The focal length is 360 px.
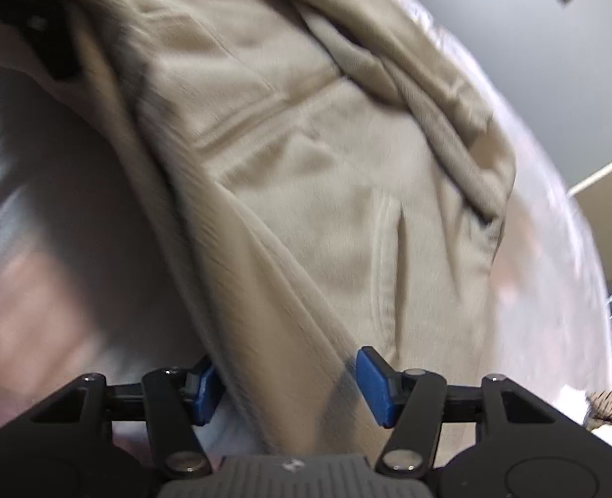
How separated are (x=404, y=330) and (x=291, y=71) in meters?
0.239

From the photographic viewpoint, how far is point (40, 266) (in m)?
0.143

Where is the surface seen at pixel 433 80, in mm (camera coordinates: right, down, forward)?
(148, -197, 384)

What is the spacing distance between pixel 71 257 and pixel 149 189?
74 millimetres

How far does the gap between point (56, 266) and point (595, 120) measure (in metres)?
2.079

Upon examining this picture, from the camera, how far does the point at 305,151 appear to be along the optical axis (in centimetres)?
26.8

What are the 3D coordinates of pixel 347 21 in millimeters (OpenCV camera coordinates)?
(48, -253, 357)

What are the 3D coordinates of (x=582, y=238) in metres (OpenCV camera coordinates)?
(0.784, -0.040, 0.839)

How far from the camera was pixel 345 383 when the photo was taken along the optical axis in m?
0.142

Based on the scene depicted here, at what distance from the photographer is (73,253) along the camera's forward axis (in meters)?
0.156

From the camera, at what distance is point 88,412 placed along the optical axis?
2.58 inches

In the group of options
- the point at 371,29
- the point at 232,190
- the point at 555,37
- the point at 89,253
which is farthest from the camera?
the point at 555,37

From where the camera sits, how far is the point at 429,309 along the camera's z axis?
0.843ft

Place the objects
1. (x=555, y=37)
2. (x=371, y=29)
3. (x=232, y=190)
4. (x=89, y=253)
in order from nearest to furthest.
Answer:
(x=89, y=253) → (x=232, y=190) → (x=371, y=29) → (x=555, y=37)

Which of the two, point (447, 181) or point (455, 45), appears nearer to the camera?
point (447, 181)

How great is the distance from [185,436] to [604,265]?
2.394 meters

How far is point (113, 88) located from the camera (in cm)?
11.5

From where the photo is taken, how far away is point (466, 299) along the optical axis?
0.300 meters

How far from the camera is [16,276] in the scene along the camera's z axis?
0.134 m

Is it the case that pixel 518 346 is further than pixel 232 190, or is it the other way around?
pixel 518 346

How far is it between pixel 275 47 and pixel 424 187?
191 millimetres

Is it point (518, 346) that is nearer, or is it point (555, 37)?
point (518, 346)

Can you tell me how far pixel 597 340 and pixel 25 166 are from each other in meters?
0.931
